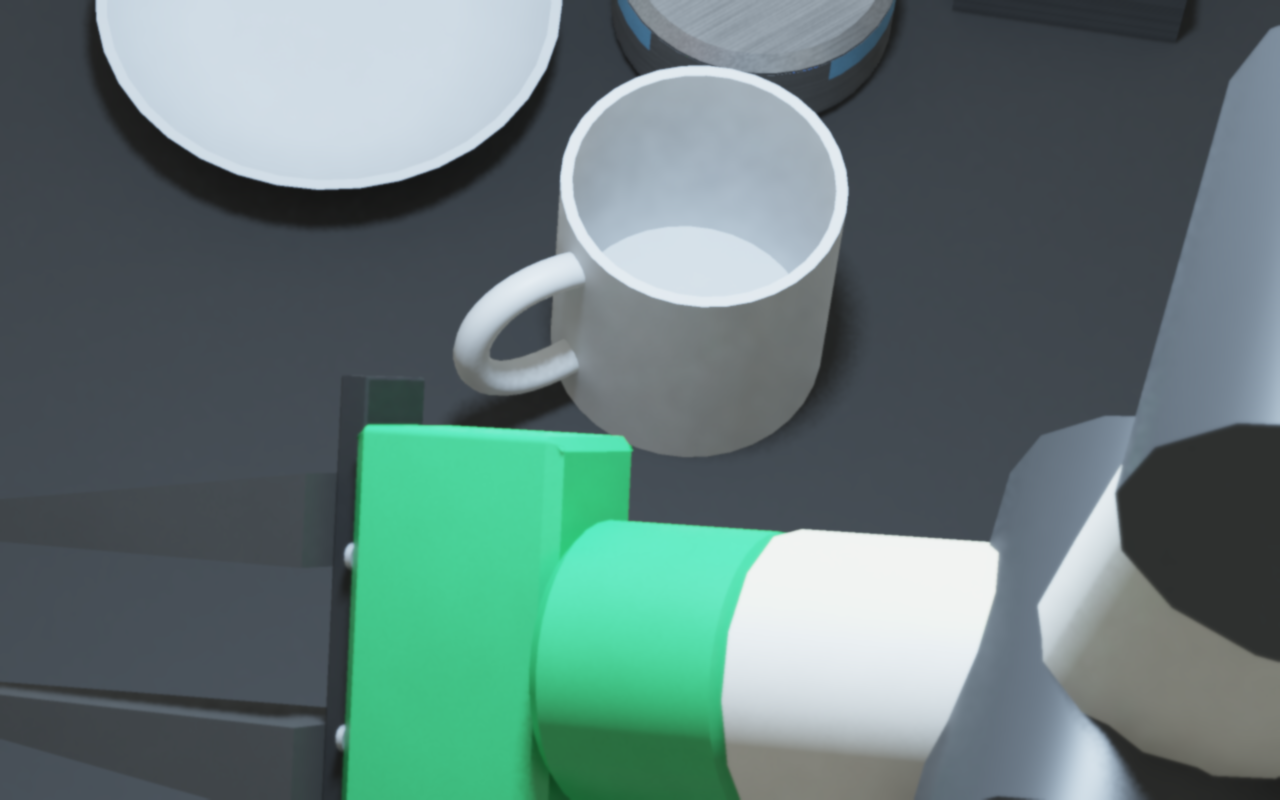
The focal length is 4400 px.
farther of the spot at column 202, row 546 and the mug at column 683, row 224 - the mug at column 683, row 224
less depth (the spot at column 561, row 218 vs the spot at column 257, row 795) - the spot at column 257, row 795
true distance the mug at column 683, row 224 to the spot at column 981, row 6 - 0.12 metres
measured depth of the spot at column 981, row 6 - 1.33 metres
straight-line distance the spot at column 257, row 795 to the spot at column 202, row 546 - 0.05 metres
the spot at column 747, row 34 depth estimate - 1.29 metres
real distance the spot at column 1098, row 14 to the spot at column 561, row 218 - 0.21 metres
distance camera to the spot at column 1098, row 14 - 1.33 metres
